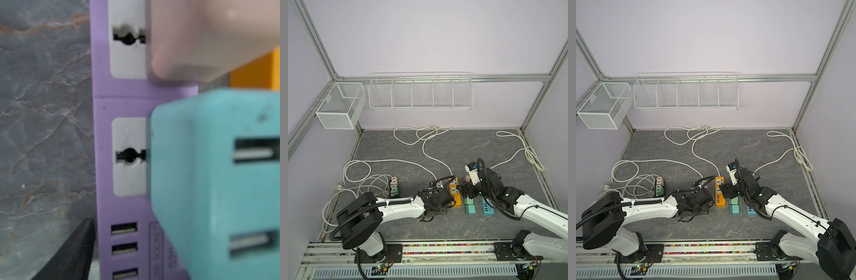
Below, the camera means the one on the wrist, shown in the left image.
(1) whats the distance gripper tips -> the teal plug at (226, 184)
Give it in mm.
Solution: about 79 millimetres
